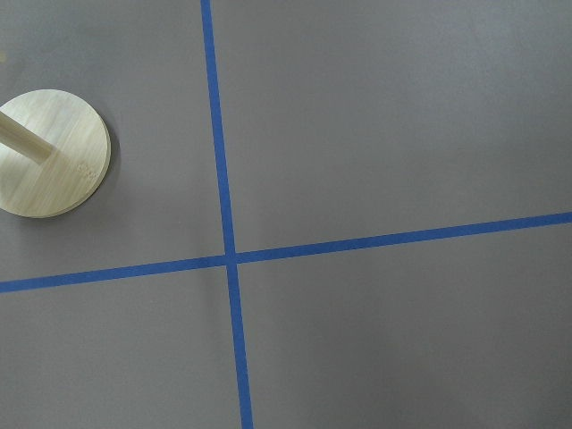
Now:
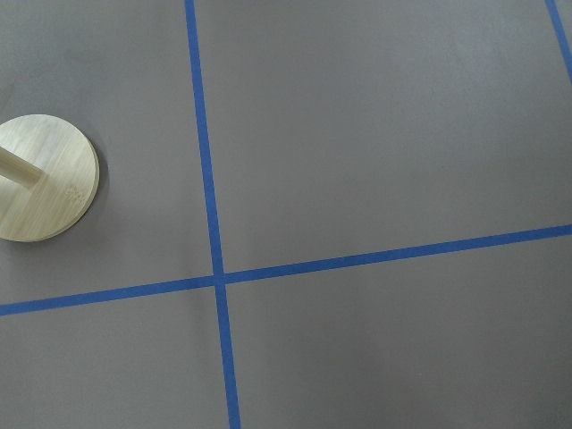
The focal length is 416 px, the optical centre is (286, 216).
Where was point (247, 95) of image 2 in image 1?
[260, 73]
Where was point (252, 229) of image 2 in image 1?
[264, 209]
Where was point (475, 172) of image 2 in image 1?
[492, 155]
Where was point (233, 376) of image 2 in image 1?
[244, 356]
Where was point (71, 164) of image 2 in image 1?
[83, 140]
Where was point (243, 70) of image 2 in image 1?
[257, 47]
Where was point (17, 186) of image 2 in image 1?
[28, 161]
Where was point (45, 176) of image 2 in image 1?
[56, 152]
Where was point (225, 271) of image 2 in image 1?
[237, 250]
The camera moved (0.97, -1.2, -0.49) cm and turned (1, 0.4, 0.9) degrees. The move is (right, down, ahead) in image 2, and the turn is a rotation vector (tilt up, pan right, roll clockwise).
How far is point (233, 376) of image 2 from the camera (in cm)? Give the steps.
In image 1: (244, 356)
Lens distortion: small
With the camera's turn undone = (244, 356) rotated by (-1, -0.4, -0.9) degrees = (243, 365)
Parallax in y = 365 - 376 = -11 px
Pixels from centre = 365 - 216 = 149 px
Depth = (focal length · move down - pixels from centre · move ahead) / parallax = (416 · (-1.2) - 149 · (-0.49)) / (-11) = (-499.2 - (-73.01)) / (-11) = -426.19 / (-11) = 38.7 cm
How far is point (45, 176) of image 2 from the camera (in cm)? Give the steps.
In image 1: (56, 152)
Lens distortion: small
With the camera's turn undone = (56, 152) rotated by (-1, -0.4, -0.9) degrees = (52, 163)
Parallax in y = 163 - 176 = -13 px
Pixels from centre = 163 - 216 = -53 px
Depth = (focal length · move down - pixels from centre · move ahead) / parallax = (416 · (-1.2) - (-53) · (-0.49)) / (-13) = (-499.2 - 25.97) / (-13) = -525.17 / (-13) = 40.4 cm
